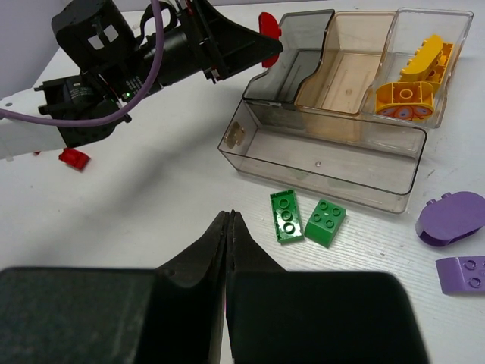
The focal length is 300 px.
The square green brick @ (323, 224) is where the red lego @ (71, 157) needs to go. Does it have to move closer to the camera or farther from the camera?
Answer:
closer
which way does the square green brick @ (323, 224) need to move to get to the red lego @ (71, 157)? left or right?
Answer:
left
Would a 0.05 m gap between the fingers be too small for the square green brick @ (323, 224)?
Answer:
no
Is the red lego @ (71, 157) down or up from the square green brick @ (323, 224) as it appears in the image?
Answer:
up
